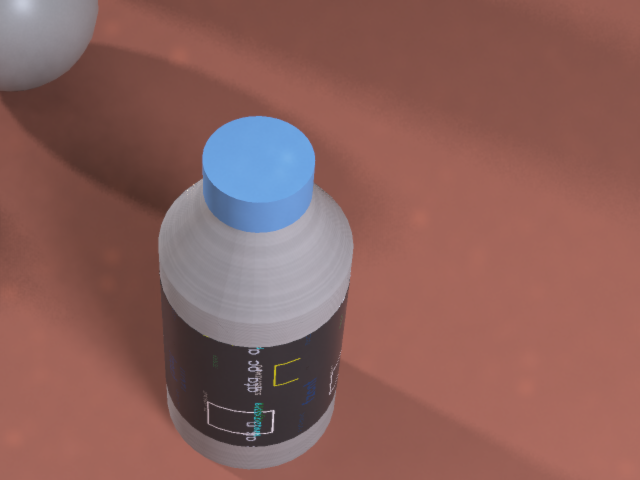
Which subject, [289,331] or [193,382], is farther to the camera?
[193,382]

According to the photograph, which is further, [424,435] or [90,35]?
[90,35]

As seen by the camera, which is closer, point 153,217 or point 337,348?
point 337,348

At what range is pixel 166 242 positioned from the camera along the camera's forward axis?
1.341ft

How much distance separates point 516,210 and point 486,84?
0.06 m

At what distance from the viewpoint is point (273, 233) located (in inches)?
15.33

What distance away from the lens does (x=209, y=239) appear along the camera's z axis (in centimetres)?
39.4

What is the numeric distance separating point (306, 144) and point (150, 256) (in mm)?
141

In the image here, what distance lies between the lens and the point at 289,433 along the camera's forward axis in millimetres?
454

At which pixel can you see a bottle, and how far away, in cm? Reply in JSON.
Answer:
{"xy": [254, 298], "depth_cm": 39.6}

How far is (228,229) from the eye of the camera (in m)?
0.39

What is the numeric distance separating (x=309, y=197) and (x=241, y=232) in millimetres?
21

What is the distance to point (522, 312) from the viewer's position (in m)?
0.51

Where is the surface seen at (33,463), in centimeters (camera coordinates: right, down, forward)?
(-9.2, 7.2, 46.4)

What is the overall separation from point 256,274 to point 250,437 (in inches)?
3.03

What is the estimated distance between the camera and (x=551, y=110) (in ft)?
1.86

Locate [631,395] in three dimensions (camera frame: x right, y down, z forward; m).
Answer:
(0.106, 0.053, 0.491)

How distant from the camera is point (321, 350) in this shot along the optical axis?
425 millimetres
